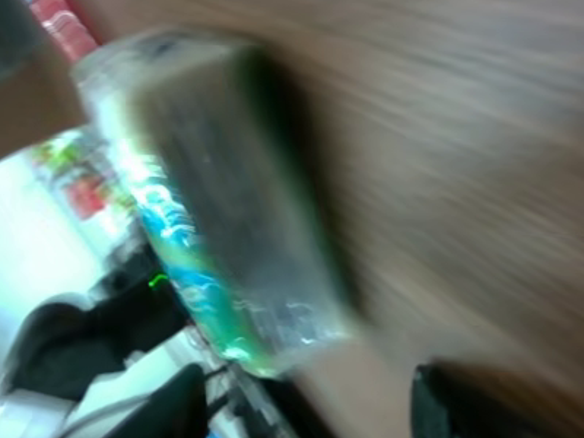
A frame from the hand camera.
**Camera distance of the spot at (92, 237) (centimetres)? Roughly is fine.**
262 centimetres, roughly.

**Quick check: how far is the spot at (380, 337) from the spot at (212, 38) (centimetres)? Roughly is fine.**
roughly 7 centimetres

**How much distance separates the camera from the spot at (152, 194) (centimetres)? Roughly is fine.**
The camera is 8 centimetres from the spot at (152, 194).

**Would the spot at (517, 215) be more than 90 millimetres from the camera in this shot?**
No.

